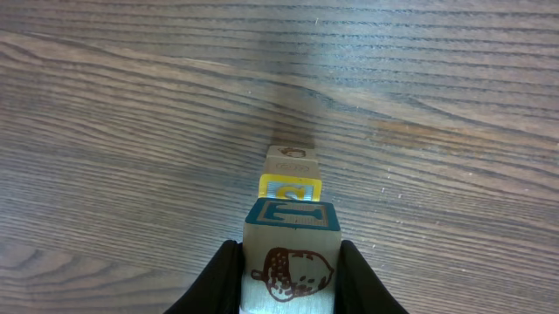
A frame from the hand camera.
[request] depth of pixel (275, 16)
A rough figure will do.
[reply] 18 centimeters
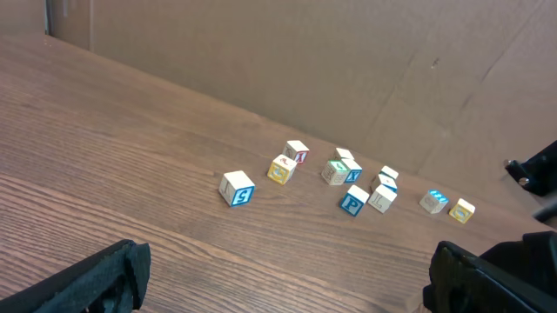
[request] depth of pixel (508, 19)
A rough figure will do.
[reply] 49 centimeters
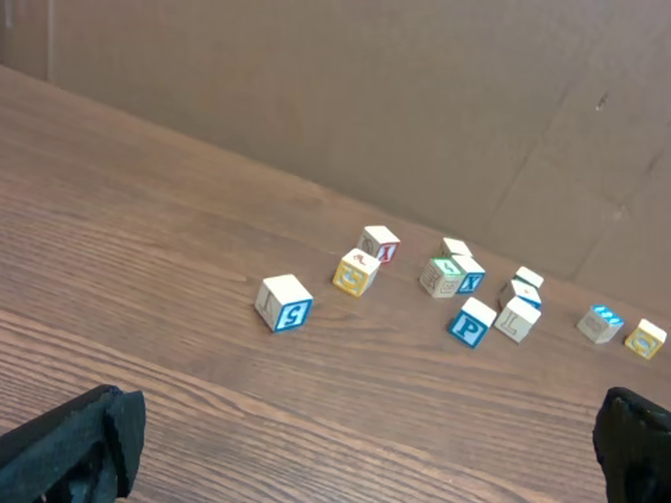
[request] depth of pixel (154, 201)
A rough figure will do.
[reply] 45 centimeters
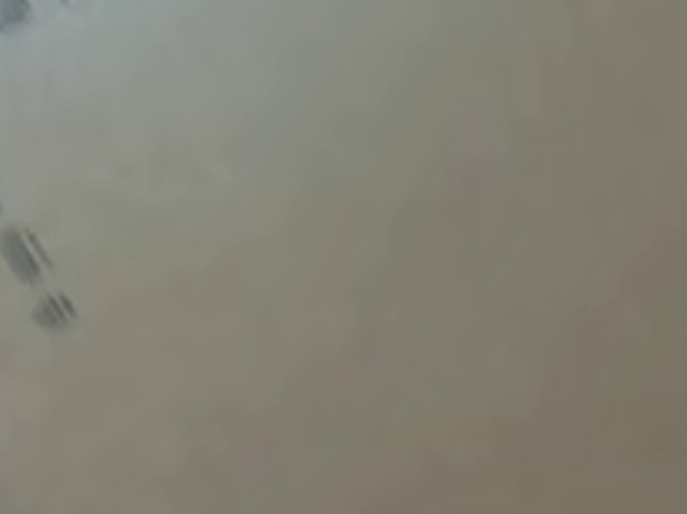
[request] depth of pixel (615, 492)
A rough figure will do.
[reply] 39 centimeters
